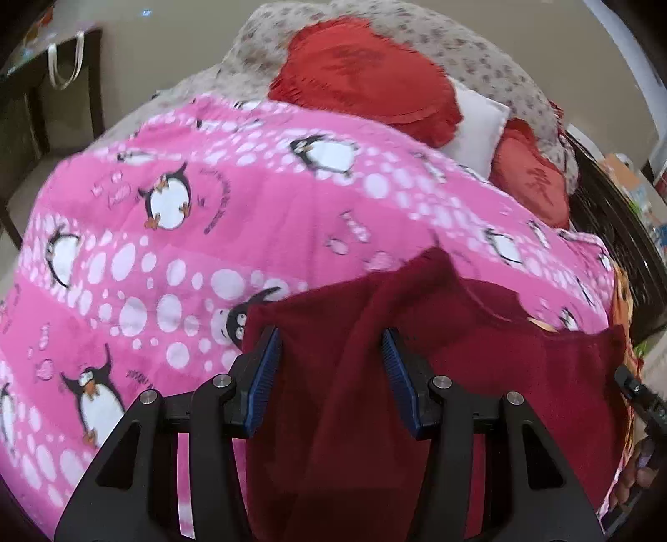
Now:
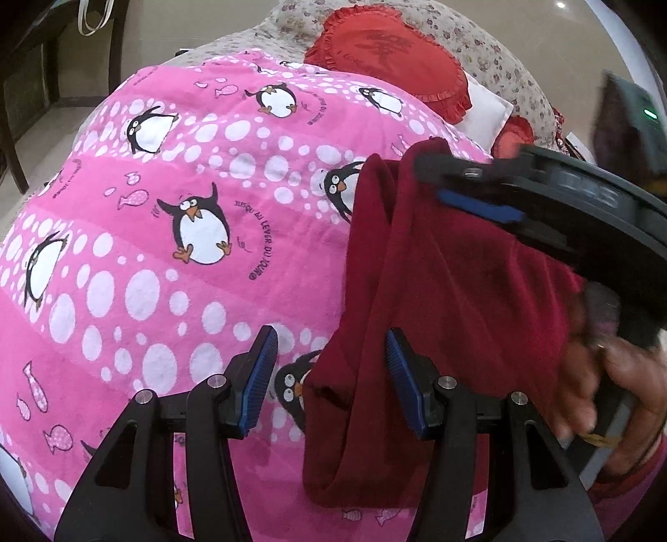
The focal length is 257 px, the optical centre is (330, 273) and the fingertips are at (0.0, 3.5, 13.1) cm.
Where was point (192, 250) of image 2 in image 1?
[96, 435]
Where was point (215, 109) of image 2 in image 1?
[110, 224]
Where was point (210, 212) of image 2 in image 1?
[106, 387]
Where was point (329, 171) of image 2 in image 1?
[232, 311]
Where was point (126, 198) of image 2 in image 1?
[39, 368]
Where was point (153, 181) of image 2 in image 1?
[56, 345]
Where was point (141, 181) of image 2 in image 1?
[48, 345]
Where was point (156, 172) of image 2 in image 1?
[59, 331]
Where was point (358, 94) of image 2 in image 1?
[288, 153]
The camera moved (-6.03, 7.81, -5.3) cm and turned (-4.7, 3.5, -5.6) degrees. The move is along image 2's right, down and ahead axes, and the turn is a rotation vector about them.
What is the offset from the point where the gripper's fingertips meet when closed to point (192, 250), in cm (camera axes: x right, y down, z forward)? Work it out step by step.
In image 1: (96, 435)
Lens distortion: too large to triangulate
Estimated depth ≈ 12.2 cm
Right of the camera ≈ -7.3 cm
Down from the camera ≈ -1.2 cm
Offset = (right, down, depth) − fingertips = (-7.3, -1.2, 12.2) − (0.0, 3.5, 13.1) = (-7.3, -4.7, -0.9) cm
Would closing now pinch that exact spot? no
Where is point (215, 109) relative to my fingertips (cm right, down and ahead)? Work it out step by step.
In image 1: (110, 224)
Lens distortion: too large to triangulate
Estimated depth ≈ 16.4 cm
Right of the camera ≈ -9.4 cm
Down from the camera ≈ -13.4 cm
Offset = (right, down, depth) − fingertips = (-9.4, -13.4, 16.4) − (0.0, 3.5, 13.1) = (-9.4, -16.9, 3.3) cm
Would closing now pinch that exact spot? no
